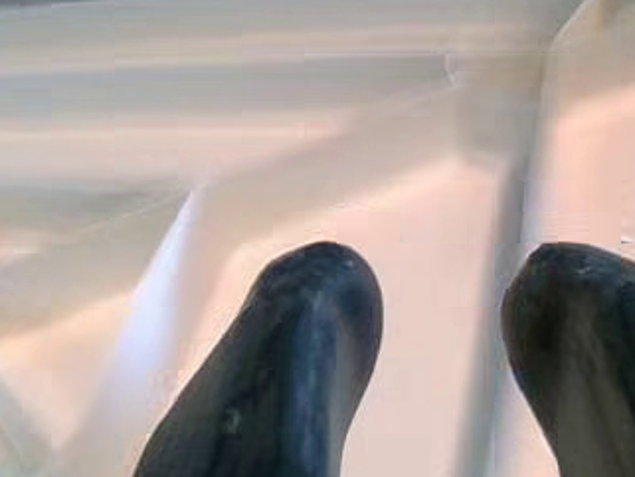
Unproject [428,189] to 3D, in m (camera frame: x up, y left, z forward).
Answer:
(0.014, -0.032, 0.228)

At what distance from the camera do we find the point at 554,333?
87 millimetres

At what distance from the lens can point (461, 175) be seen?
227 mm

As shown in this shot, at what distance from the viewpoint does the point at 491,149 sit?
229 mm

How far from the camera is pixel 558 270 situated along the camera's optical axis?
8.7 centimetres

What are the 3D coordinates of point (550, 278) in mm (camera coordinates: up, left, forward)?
(-4, -26, 88)

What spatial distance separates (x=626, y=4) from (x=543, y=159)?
0.065m

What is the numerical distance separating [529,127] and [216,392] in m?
0.179

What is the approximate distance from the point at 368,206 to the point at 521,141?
0.048 meters

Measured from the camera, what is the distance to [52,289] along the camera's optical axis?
0.243m

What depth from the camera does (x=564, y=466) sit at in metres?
0.083

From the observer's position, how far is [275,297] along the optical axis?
0.081 meters

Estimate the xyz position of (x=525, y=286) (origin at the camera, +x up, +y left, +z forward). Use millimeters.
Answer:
(-6, -25, 94)

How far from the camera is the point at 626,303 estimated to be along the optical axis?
0.243 ft

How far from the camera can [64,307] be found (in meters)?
0.238
